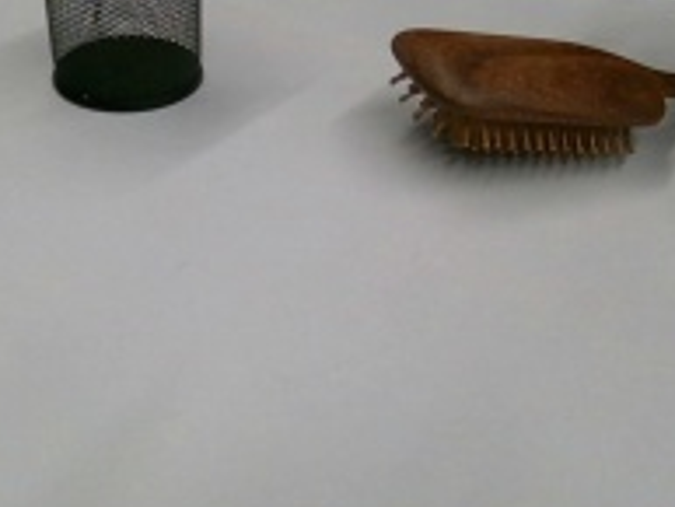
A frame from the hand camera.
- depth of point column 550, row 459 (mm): 245
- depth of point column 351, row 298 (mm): 292
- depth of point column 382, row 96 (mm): 424
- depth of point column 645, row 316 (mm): 302
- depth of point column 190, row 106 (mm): 396
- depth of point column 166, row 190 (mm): 335
